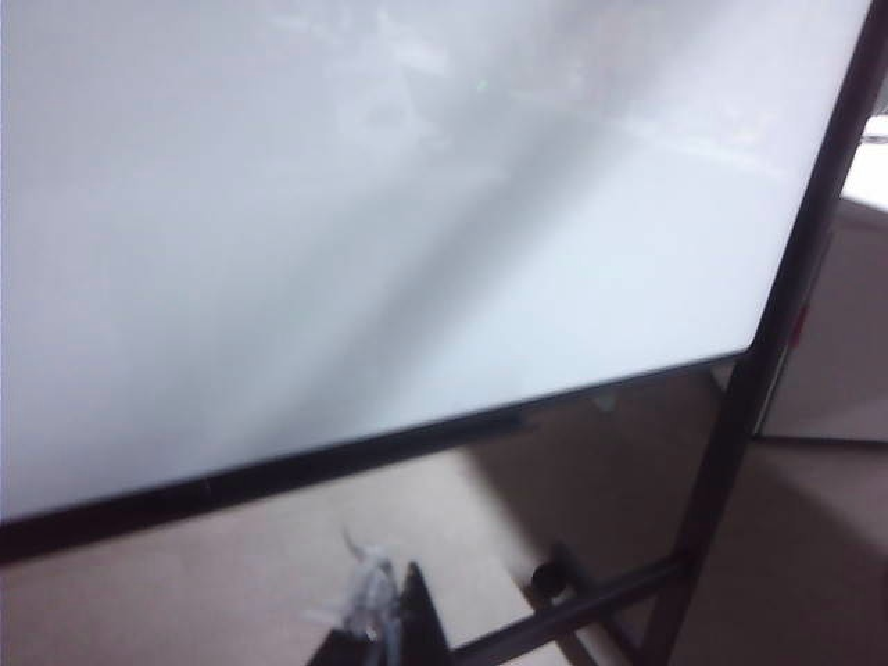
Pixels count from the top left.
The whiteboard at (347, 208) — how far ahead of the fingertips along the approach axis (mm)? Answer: It's 339 millimeters.
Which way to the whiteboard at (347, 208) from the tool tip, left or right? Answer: I'd say left.
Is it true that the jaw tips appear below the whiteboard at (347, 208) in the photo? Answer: Yes.
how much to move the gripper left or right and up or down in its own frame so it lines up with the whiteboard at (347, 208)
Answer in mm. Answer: The gripper should go 66 millimeters to the left and 50 millimeters down.
